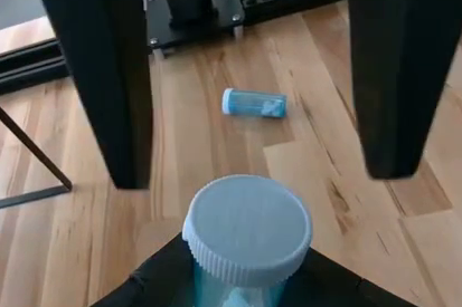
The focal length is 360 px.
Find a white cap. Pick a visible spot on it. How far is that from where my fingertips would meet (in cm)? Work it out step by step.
Where the fingertips would meet: pixel (239, 250), depth ≈ 11.0 cm
White cap: pixel (246, 223), depth ≈ 8.0 cm
Ahead = object depth - fingertip depth = 8.0 - 11.0 = -3.0 cm
Right of the fingertips ≈ -0.1 cm
Down from the fingertips ≈ -1.1 cm
Straight-line distance = √(ahead² + right² + down²) = √((-3.0)² + (-0.1)² + (-1.1)²) = 3.2 cm
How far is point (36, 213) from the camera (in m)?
0.379
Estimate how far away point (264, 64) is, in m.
0.420
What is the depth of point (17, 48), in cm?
53.0
